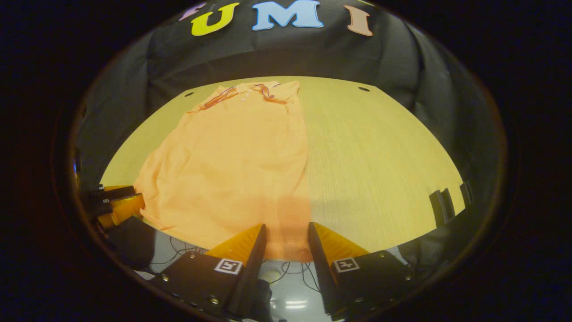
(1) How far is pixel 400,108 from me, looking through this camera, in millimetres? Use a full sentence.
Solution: The distance from the camera to pixel 400,108 is 379 mm.
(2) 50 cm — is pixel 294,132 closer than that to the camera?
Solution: Yep.
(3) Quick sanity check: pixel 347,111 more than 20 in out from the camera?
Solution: Nope.
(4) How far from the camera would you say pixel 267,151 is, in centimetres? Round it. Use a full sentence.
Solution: The camera is separated from pixel 267,151 by 22 cm.
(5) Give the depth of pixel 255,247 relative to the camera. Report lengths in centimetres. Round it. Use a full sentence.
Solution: Relative to the camera, pixel 255,247 sits at a depth of 9 cm.
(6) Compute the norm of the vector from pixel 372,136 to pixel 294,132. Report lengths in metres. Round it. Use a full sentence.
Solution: The actual distance between pixel 372,136 and pixel 294,132 is close to 0.16 m.
